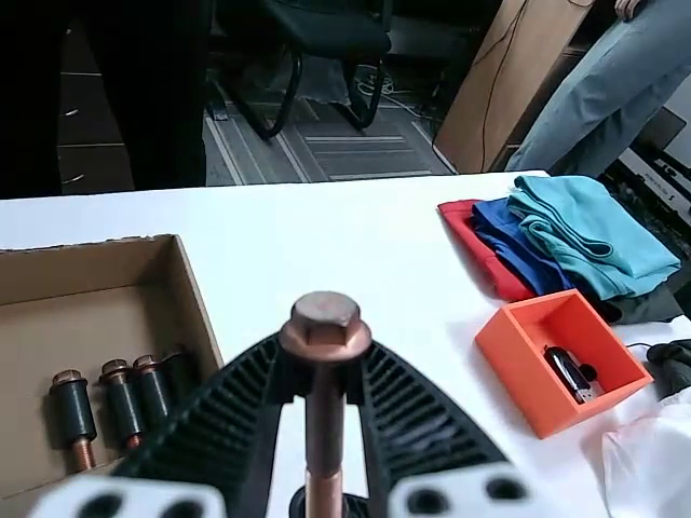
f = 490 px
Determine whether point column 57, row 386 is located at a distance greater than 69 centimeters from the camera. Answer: no
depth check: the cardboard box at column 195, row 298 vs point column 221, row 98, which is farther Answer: point column 221, row 98
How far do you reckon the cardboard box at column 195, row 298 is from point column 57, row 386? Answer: 10 centimeters
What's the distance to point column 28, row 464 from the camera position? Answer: 29 centimeters
